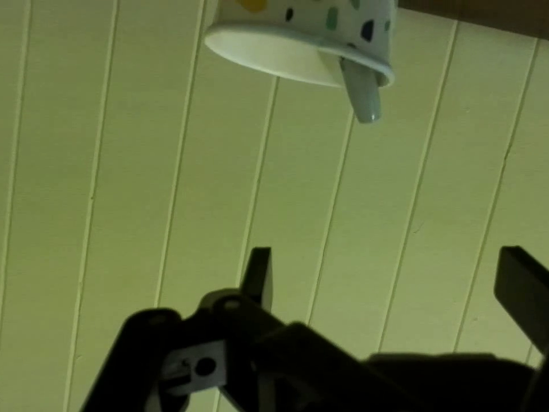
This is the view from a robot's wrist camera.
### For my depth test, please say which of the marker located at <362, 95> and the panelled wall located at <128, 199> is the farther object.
the panelled wall

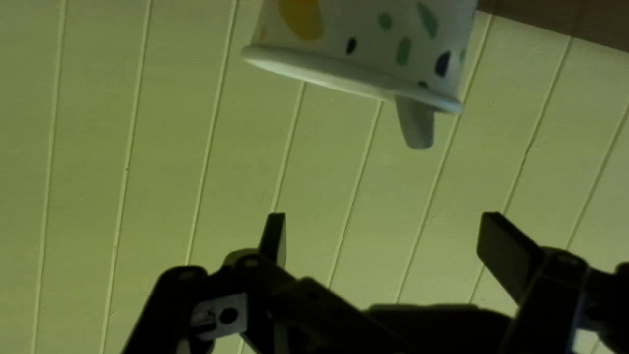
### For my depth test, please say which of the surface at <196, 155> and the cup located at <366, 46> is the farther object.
the surface at <196, 155>

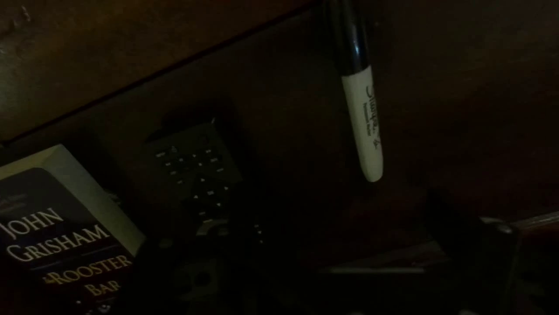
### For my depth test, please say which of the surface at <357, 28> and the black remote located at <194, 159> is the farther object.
the black remote located at <194, 159>

